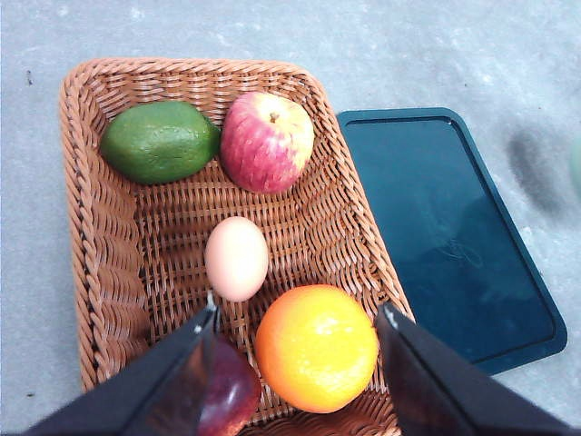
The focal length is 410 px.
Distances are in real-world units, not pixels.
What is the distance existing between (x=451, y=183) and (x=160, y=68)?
29.7 centimetres

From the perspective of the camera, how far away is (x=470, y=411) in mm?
74

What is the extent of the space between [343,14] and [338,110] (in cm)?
16.0

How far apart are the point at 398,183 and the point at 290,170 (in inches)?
5.66

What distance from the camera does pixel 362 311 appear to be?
27.3 centimetres

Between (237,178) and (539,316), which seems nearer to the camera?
(237,178)

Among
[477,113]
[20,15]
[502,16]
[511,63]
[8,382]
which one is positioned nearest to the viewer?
[8,382]

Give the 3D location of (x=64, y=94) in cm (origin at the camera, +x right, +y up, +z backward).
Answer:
(-16.0, 8.2, -27.9)

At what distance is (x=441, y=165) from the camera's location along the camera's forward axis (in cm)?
43.6

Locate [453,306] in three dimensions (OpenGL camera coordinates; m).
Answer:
(0.132, -0.078, -0.362)

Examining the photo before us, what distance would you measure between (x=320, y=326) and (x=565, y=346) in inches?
10.23

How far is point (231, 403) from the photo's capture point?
22.3cm

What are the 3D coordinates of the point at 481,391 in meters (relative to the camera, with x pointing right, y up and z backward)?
(0.035, -0.033, -0.080)

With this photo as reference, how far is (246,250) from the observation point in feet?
0.92

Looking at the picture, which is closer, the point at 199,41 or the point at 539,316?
the point at 539,316

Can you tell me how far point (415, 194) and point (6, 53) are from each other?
389mm

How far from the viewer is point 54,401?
0.26m

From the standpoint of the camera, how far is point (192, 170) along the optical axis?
1.029ft

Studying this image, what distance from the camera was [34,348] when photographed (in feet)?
0.87

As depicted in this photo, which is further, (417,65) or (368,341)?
(417,65)

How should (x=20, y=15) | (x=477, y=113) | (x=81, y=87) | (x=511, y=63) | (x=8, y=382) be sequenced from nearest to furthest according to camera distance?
(x=8, y=382)
(x=81, y=87)
(x=20, y=15)
(x=477, y=113)
(x=511, y=63)

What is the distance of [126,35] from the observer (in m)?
0.40
